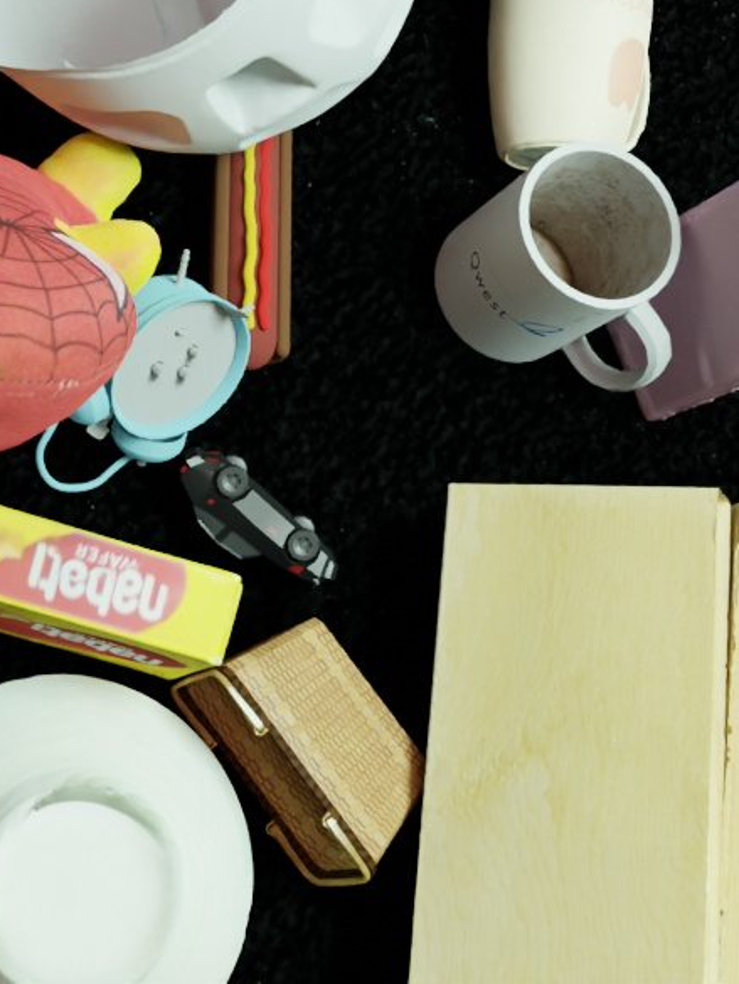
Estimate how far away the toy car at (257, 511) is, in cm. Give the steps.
Opposite edges: (190, 453), (331, 581)
Actual span ≈ 9.0 cm
Span in pixels = √((331 - 190)² + (581 - 453)²) = 190 px
Focal length ≈ 1540 px
Depth = focal length · actual span / span in pixels = 1540 · 9.0 / 190 = 72.9 cm
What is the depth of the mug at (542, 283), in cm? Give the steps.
Opposite edges: (435, 267), (676, 267)
Actual span ≈ 12.0 cm
Span in pixels = 676 - 435 = 241 px
Depth = focal length · actual span / span in pixels = 1540 · 12.0 / 241 = 76.7 cm
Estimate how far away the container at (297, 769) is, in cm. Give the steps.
Opposite edges: (205, 668), (365, 884)
Actual span ≈ 12.2 cm
Span in pixels = √((365 - 205)² + (884 - 668)²) = 269 px
Depth = focal length · actual span / span in pixels = 1540 · 12.2 / 269 = 69.8 cm
